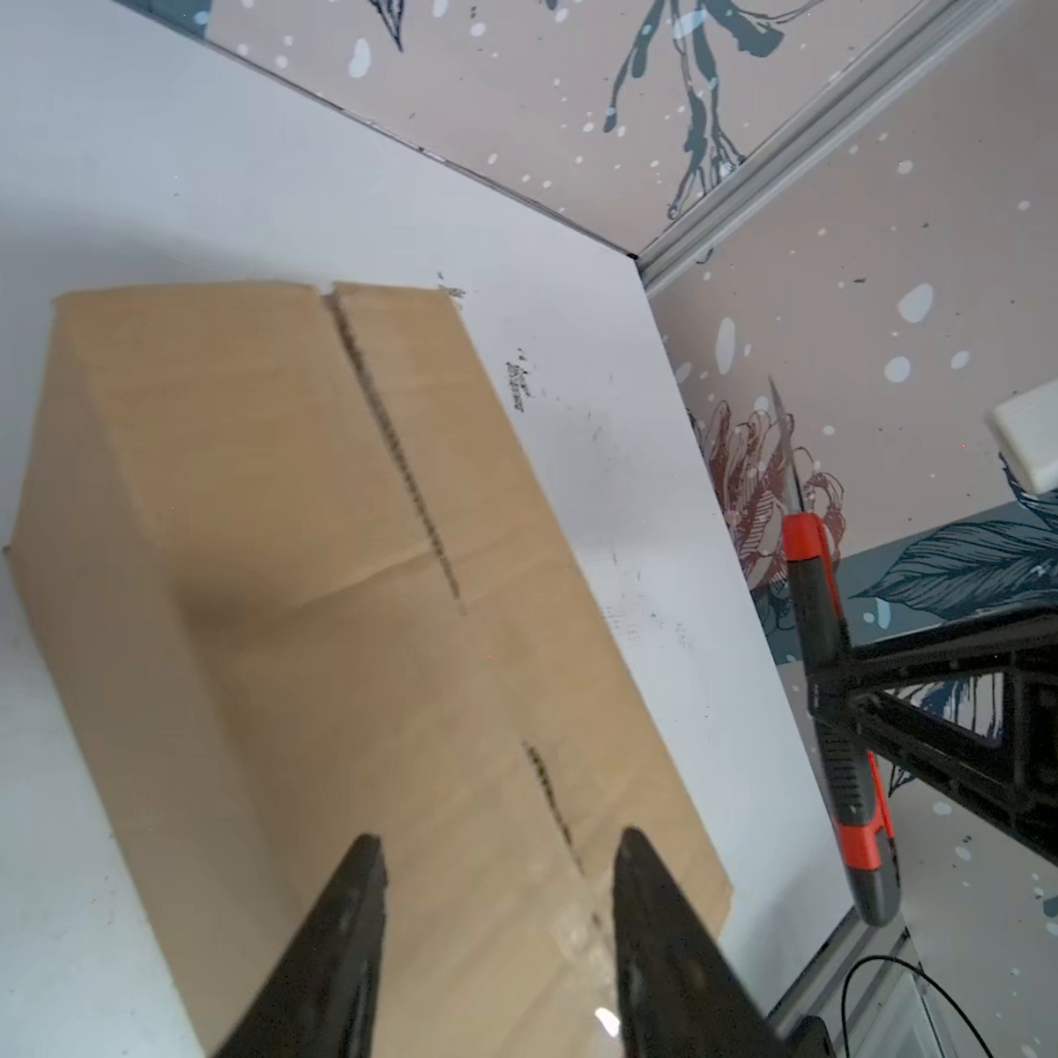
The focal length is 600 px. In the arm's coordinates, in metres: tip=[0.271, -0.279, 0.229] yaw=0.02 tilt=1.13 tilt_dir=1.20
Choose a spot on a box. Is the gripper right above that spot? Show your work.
Box: at (326, 641)
Where the gripper would land: (149, 877)
Offset right in the image ≈ -0.010 m (as if seen from straight overhead; perspective puts the point's pixel right of the landing spot)
Offset up in the image ≈ 0.045 m
Image right, in the arm's axes = (cos(yaw), sin(yaw)) = (cos(0.02), sin(0.02)) = (1.000, 0.020)
Image up, in the arm's axes = (-sin(yaw), cos(yaw)) = (-0.020, 1.000)
Move = offset right · image right + offset up · image up = -0.010 · (1.000, 0.020) + 0.045 · (-0.020, 1.000) = (-0.011, 0.045) m
Target = tip + move = (0.271, -0.279) + (-0.011, 0.045) = (0.260, -0.234) m
Distance to move = √((-0.011)² + 0.045²) = 0.046 m
Lined up (within 0.02 m)? 0.046 ≥ 0.02, so no
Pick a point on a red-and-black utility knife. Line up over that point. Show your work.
Red-and-black utility knife: at (820, 619)
Where the gripper would land: (149, 877)
Offset right in the image ≈ 0.166 m
Offset up in the image ≈ 0.078 m
Image right, in the arm's axes = (cos(yaw), sin(yaw)) = (cos(0.02), sin(0.02)) = (1.000, 0.020)
Image up, in the arm's axes = (-sin(yaw), cos(yaw)) = (-0.020, 1.000)
Move = offset right · image right + offset up · image up = 0.166 · (1.000, 0.020) + 0.078 · (-0.020, 1.000) = (0.164, 0.081) m
Target = tip + move = (0.271, -0.279) + (0.164, 0.081) = (0.435, -0.198) m
Distance to move = √(0.164² + 0.081²) = 0.183 m
Lined up to begin with (within 0.02 m)? 0.183 ≥ 0.02, so no
